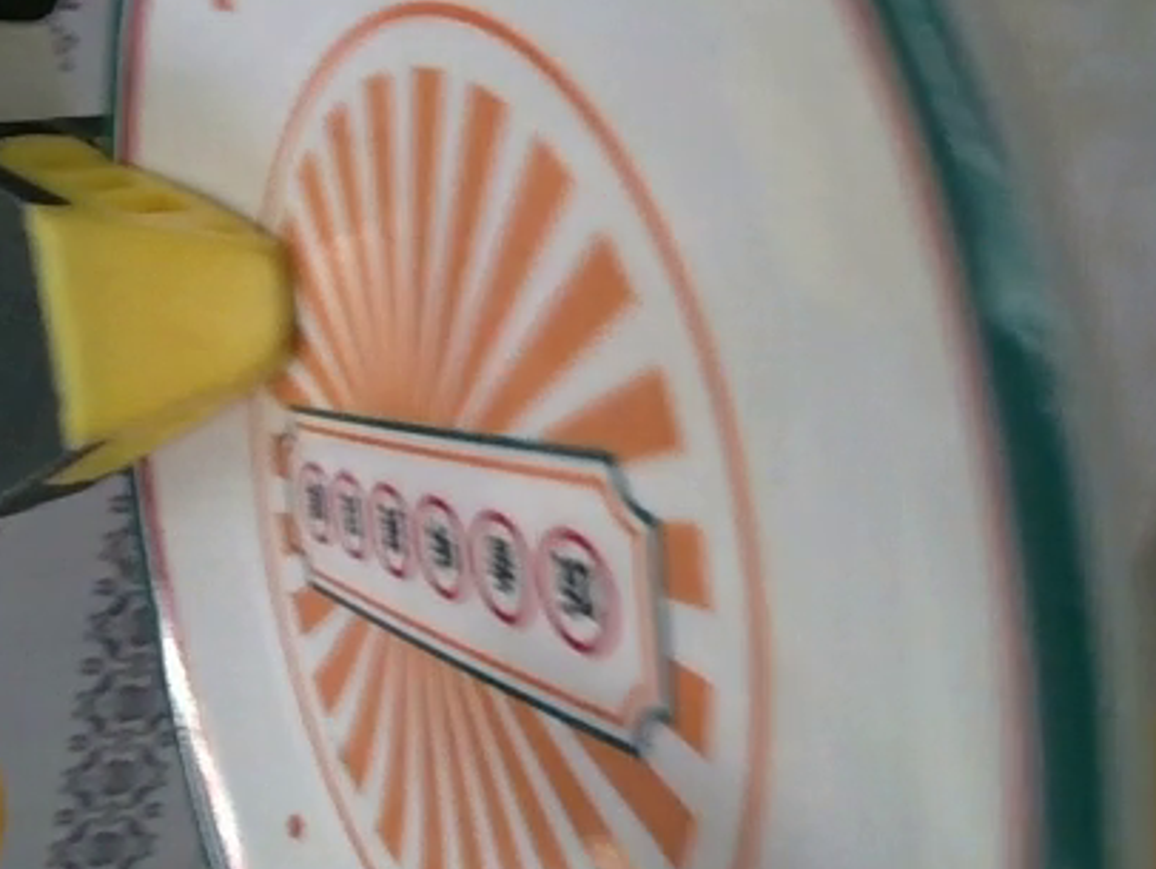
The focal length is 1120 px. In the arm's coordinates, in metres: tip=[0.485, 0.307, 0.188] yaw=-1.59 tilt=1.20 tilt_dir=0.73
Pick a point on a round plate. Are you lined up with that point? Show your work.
Round plate: pixel (553, 451)
Where the gripper would land if lowered vertically: (615, 763)
Offset right in the image ≈ 0.001 m
Offset up in the image ≈ 0.026 m
Image right, in the arm's axes = (cos(yaw), sin(yaw)) = (cos(-1.59), sin(-1.59)) = (-0.019, -1.000)
Image up, in the arm's axes = (-sin(yaw), cos(yaw)) = (1.000, -0.019)
Move = offset right × image right + offset up × image up = 0.001 × (-0.019, -1.000) + 0.026 × (1.000, -0.019) = (0.026, -0.001) m
Goal = tip + move = (0.485, 0.307) + (0.026, -0.001) = (0.511, 0.306) m
Length of the move = √(0.026² + (-0.001)²) = 0.026 m
Lined up (within 0.02 m)? 0.026 ≥ 0.02, so no
